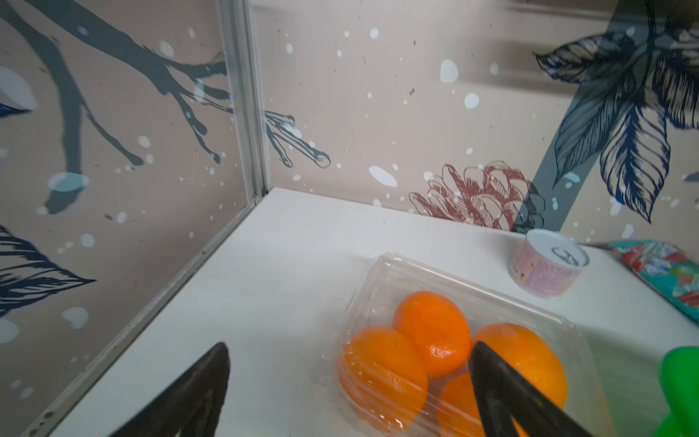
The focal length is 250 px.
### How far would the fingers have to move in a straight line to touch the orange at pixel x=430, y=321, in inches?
About 6.5 in from the orange at pixel x=430, y=321.

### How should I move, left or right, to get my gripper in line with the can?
It's right for the can.

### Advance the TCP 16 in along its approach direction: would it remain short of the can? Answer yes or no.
No

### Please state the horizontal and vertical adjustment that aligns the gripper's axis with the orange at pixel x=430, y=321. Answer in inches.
Go 3.1 in right and 4.0 in down.

